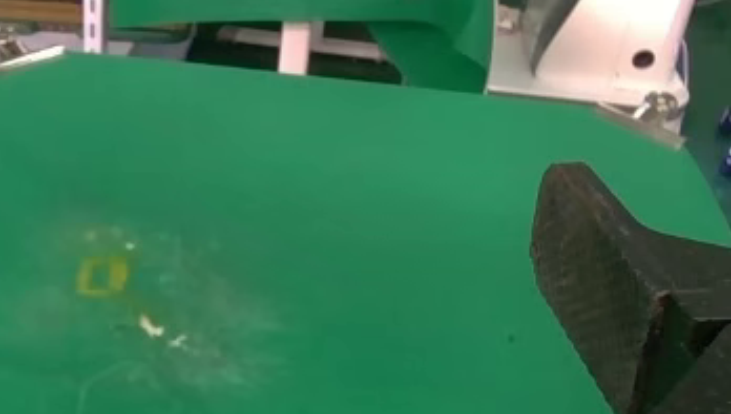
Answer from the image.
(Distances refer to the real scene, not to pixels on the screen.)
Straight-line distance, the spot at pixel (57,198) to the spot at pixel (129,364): 16.3 centimeters.
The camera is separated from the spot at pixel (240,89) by 78.5 centimeters.
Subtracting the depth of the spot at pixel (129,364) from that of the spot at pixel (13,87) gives 20.6 centimeters.
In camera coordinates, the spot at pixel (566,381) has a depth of 58.7 centimeters.
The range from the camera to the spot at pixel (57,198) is 62.5 centimeters.
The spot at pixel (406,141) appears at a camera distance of 76.4 centimeters.
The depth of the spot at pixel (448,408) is 54.8 centimeters.
